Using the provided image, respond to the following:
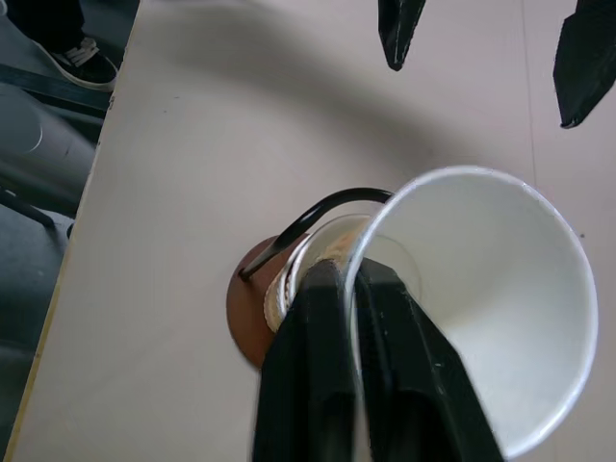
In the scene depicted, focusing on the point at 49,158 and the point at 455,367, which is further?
the point at 49,158

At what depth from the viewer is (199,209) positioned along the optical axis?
0.890 ft

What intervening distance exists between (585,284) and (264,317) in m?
0.203

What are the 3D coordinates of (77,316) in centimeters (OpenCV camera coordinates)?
(-14.1, 5.3, 23.4)

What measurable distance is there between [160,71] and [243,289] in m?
0.176

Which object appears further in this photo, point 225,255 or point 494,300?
point 225,255

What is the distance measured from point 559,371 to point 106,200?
0.852 ft

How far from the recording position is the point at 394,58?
120 mm

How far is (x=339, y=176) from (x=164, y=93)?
0.149 m

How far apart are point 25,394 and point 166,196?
0.473ft

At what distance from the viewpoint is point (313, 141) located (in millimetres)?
311

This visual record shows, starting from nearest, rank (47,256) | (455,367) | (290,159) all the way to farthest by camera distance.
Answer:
(455,367) → (290,159) → (47,256)

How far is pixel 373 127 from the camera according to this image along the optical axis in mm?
331

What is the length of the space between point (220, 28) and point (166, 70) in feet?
0.202

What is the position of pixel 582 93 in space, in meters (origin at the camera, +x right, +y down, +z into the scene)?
(0.098, -0.048, 0.131)

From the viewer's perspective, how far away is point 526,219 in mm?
86

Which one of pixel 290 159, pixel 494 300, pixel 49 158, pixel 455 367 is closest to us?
pixel 455 367

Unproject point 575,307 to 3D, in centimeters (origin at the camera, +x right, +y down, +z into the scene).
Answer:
(6.5, 1.8, 8.9)

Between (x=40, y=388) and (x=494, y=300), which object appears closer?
(x=494, y=300)

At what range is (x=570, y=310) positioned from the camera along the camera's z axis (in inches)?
3.55

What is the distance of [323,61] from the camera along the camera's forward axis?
33.2 centimetres

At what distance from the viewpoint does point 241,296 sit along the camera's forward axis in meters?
0.260

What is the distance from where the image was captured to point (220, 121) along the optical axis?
291mm
